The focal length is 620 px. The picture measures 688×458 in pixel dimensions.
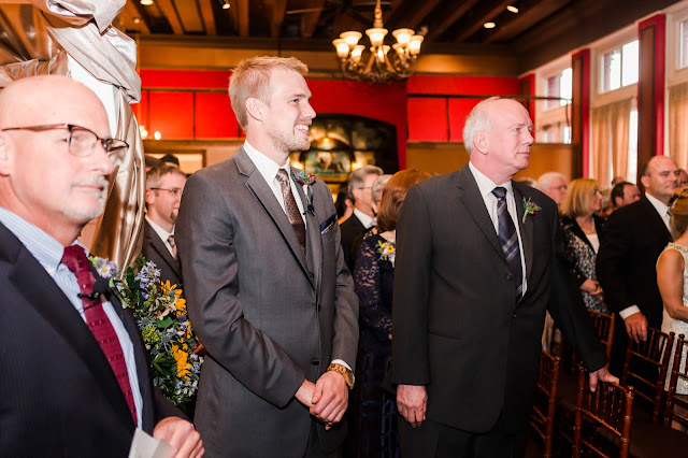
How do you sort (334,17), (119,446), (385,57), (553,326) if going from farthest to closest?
(334,17)
(385,57)
(553,326)
(119,446)

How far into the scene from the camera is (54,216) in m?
1.15

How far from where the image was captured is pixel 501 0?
11000 mm

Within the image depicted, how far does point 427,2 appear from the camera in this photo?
11172mm

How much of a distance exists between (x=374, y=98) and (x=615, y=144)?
473cm

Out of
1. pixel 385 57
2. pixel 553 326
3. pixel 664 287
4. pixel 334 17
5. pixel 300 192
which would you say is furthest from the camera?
pixel 334 17

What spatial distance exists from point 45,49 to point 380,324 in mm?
1945

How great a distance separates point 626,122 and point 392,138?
173 inches

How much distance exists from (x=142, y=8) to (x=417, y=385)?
1149 cm

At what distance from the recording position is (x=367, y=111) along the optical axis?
42.1 feet

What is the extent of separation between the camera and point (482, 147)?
2.49m

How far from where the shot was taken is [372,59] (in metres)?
9.32

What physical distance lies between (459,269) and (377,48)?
742cm

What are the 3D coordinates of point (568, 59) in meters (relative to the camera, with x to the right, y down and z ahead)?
(4.61, -3.48, 12.77)

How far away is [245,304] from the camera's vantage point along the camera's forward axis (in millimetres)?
1918

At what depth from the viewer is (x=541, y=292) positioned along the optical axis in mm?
2438

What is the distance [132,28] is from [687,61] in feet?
34.7

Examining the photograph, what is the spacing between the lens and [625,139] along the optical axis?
10773 mm

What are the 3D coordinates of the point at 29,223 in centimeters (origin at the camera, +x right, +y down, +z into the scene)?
(-58, -1, 114)

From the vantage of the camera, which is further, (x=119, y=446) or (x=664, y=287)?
(x=664, y=287)

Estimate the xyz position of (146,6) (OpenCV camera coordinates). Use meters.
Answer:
(-3.81, -4.29, 12.00)

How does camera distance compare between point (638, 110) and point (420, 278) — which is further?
point (638, 110)

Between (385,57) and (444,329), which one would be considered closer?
(444,329)
